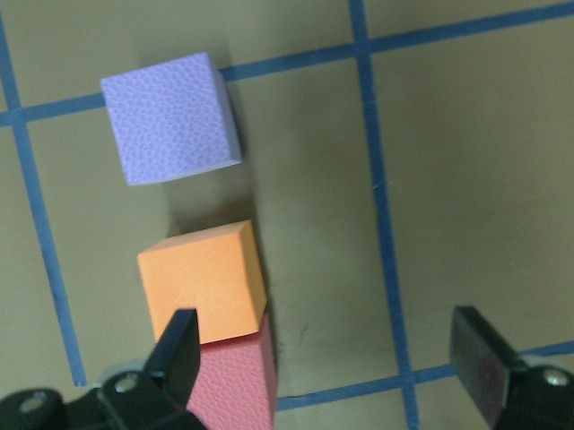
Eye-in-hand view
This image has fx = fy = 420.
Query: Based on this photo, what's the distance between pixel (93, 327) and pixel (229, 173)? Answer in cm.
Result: 15.0 centimetres.
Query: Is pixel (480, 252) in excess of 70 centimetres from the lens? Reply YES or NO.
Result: NO.
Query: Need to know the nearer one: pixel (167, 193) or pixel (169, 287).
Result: Pixel (169, 287).
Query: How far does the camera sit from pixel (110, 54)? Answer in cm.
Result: 28.1 centimetres.
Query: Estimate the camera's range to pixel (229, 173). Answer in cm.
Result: 29.2 centimetres.
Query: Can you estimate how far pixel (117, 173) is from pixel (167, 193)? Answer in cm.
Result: 3.6 centimetres.
